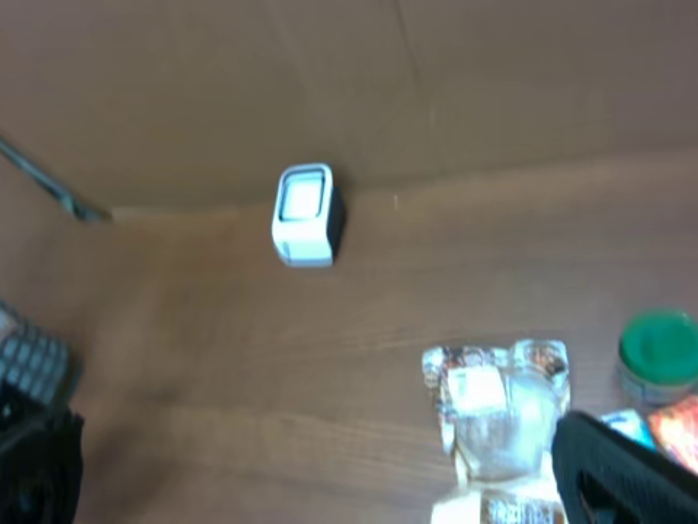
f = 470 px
Q: What is the distance between the camera and the point at 135,230? Tell me briefly.
A: 949 millimeters, roughly.
Q: I'm trying to figure out how much farther back the point at 12,201 is than the point at 10,489. Any idea? Tell me briefly.
A: Estimated 920 millimeters.
Q: nearer the camera? the point at 176,144 or the point at 282,56
Tell me briefly.
A: Going with the point at 282,56.
